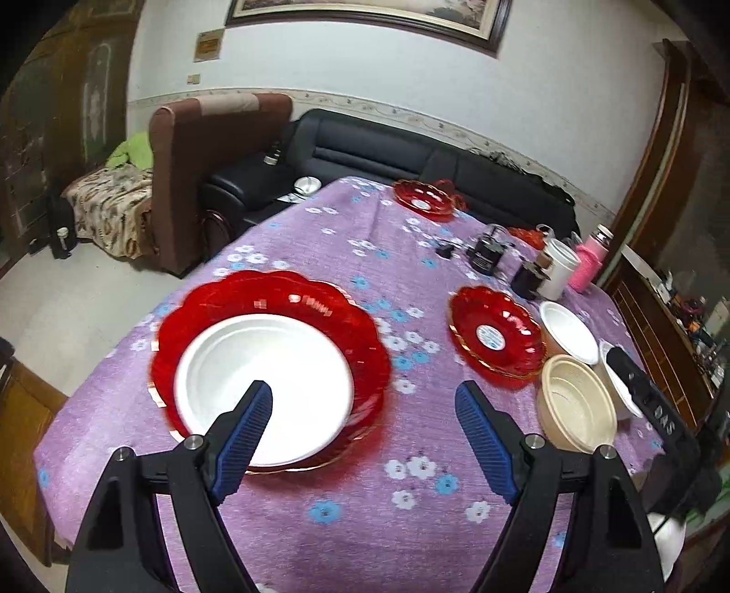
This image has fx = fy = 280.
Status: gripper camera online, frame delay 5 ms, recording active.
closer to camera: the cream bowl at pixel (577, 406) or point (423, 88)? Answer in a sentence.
Pretty sure it's the cream bowl at pixel (577, 406).
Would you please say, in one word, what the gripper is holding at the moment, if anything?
Nothing
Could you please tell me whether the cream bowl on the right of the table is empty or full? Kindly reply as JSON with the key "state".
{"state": "empty"}
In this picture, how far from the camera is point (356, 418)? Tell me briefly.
Close to 197 millimetres.
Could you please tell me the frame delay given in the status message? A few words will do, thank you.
It is 5 ms.
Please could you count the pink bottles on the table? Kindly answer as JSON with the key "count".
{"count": 1}
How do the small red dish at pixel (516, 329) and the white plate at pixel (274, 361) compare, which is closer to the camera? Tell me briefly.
The white plate.
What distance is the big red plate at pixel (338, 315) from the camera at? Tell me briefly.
Around 273 millimetres.
